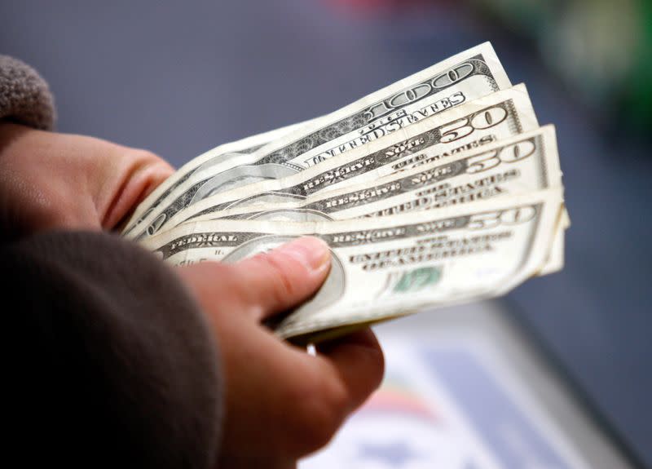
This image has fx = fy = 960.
Query: how far away is the us dollar bill seen at (391, 256) from the camera in this shot
No need to be exact.
Result: Around 30 cm.
